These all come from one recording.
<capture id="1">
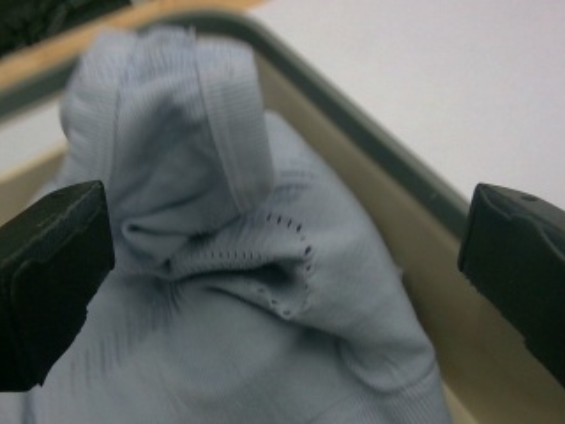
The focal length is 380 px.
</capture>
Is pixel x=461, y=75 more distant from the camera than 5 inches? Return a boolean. true
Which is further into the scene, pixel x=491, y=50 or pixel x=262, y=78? pixel x=491, y=50
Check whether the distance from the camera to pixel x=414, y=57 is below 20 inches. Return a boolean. true
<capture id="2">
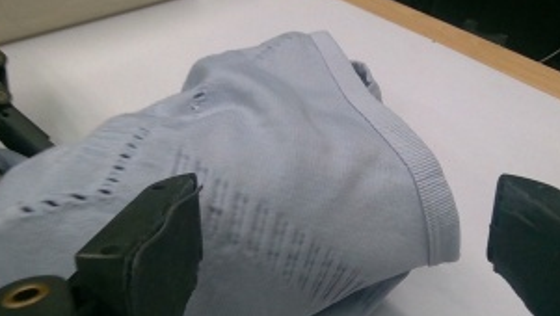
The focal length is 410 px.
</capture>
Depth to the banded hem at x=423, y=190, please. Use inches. 5.3 inches
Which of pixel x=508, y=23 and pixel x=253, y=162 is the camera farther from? pixel x=508, y=23
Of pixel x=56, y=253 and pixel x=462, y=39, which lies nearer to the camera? pixel x=56, y=253
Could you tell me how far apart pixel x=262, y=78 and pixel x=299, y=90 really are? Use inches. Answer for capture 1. 1.1 inches
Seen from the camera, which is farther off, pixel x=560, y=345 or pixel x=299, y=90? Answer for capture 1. pixel x=299, y=90
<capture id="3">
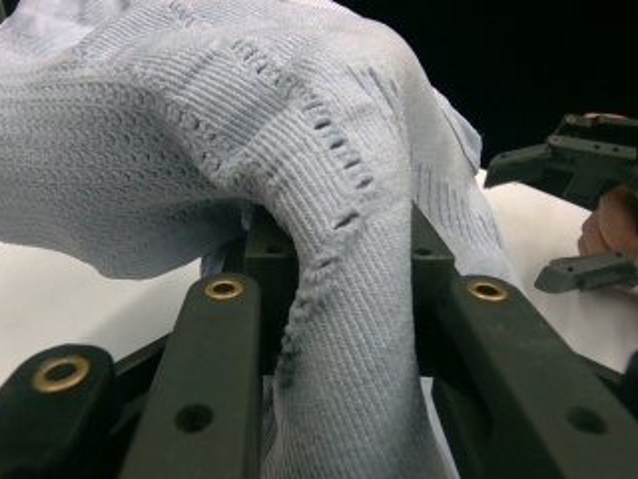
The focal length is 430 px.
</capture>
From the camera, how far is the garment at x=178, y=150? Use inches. 3.4 inches
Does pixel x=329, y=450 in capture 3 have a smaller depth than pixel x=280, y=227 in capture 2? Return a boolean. true
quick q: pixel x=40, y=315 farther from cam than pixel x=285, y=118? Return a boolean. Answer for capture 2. false
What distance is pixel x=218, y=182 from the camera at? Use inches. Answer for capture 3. 3.3 inches
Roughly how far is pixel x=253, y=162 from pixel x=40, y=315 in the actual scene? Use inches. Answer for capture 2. 2.7 inches
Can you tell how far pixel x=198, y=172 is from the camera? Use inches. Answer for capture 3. 3.5 inches
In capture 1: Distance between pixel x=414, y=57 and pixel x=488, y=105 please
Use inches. 2.4 inches
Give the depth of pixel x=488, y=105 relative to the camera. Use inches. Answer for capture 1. 9.9 inches
